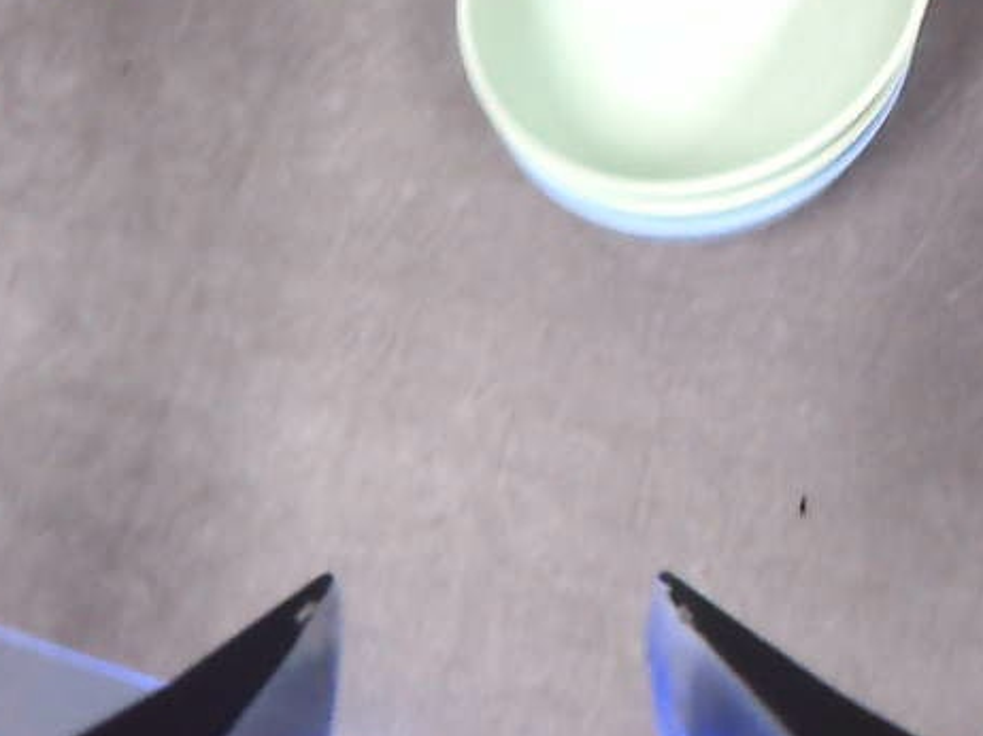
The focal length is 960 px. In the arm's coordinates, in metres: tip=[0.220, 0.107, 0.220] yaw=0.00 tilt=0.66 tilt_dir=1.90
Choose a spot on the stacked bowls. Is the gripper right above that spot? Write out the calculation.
Stacked bowls: at (694, 56)
Where the gripper would land: (640, 637)
Error right in the picture ≈ 0.027 m
Error up in the picture ≈ 0.215 m
Picture right, in the arm's axes = (cos(yaw), sin(yaw)) = (cos(0.00), sin(0.00)) = (1.000, 0.000)
Picture up, in the arm's axes = (-sin(yaw), cos(yaw)) = (0.000, 1.000)
Move = error right × picture right + error up × picture up = 0.027 × (1.000, 0.000) + 0.215 × (0.000, 1.000) = (0.027, 0.215) m
New position = tip + move = (0.220, 0.107) + (0.027, 0.215) = (0.247, 0.322) m
Length of the move = √(0.027² + 0.215²) = 0.217 m
Lined up (within 0.02 m)? 0.217 ≥ 0.02, so no
